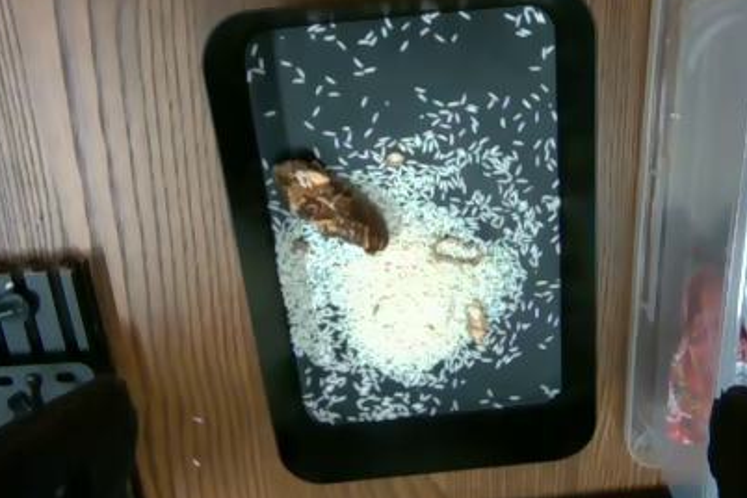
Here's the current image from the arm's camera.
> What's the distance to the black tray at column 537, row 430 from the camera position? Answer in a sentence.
From the viewpoint of this photo, the black tray is 0.39m away.
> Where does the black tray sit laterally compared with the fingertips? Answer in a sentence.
The sideways correction needed to align the end effector with the black tray is 0.07m to the right.
